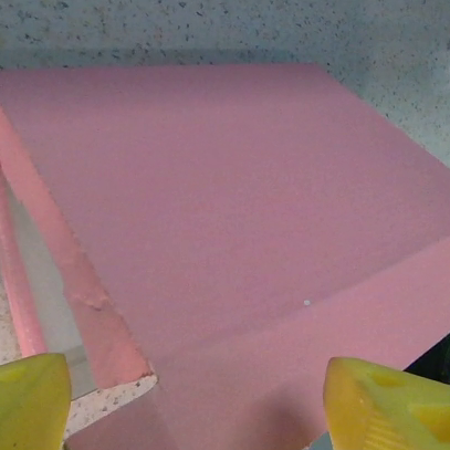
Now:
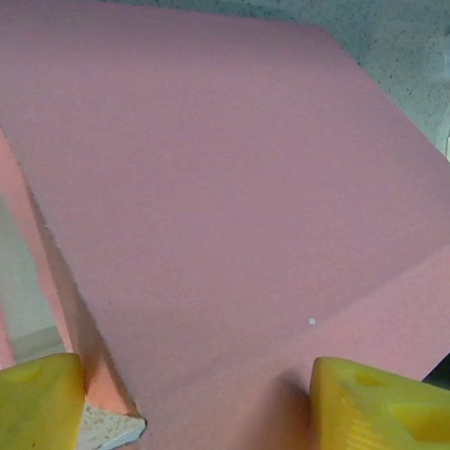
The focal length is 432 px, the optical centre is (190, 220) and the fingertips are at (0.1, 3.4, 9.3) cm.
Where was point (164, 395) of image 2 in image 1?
[174, 357]
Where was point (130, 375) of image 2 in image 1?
[144, 342]
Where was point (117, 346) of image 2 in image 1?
[134, 321]
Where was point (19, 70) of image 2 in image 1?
[49, 124]
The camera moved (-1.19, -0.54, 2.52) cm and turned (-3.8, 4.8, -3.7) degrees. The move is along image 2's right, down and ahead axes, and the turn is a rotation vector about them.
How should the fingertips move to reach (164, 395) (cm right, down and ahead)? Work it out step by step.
In image 1: (174, 357)
Lens distortion: small
With the camera's turn undone = (174, 357) rotated by (3.8, -4.8, 3.7) degrees = (130, 325)
Shift in y = 325 - 395 = -70 px
Pixels from centre = 325 - 220 = 105 px
Depth = (focal length * move down - pixels from centre * move ahead) / shift = (432 * (-0.54) - 105 * 2.52) / (-70) = (-233.28 - 264.6) / (-70) = -497.88 / (-70) = 7.1 cm
Right of the camera = (x - centre x) * depth / focal length = (164 - 190) * 7.1 / 432 = -0.4 cm
Down from the camera = (y - centre y) * depth / focal length = (395 - 220) * 7.1 / 432 = 2.9 cm
Offset = (right, down, depth) - fingertips = (-0.4, 2.9, 7.1) - (0.1, 3.4, 9.3) = (-0.5, -0.5, -2.2) cm
Would closing now pinch that exact spot? maybe
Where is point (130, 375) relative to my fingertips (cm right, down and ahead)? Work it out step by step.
In image 1: (144, 342)
Lens distortion: small
With the camera's turn undone = (144, 342) rotated by (3.8, -4.8, 3.7) degrees = (101, 309)
Shift in y = 309 - 375 = -66 px
Pixels from centre = 309 - 220 = 89 px
Depth = (focal length * move down - pixels from centre * move ahead) / shift = (432 * (-0.54) - 89 * 2.52) / (-66) = (-233.28 - 224.28) / (-66) = -457.56 / (-66) = 6.9 cm
Right of the camera = (x - centre x) * depth / focal length = (130 - 190) * 6.9 / 432 = -1.0 cm
Down from the camera = (y - centre y) * depth / focal length = (375 - 220) * 6.9 / 432 = 2.5 cm
Offset = (right, down, depth) - fingertips = (-1.0, 2.5, 6.9) - (0.1, 3.4, 9.3) = (-1.1, -0.9, -2.4) cm
Would closing now pinch that exact spot? no
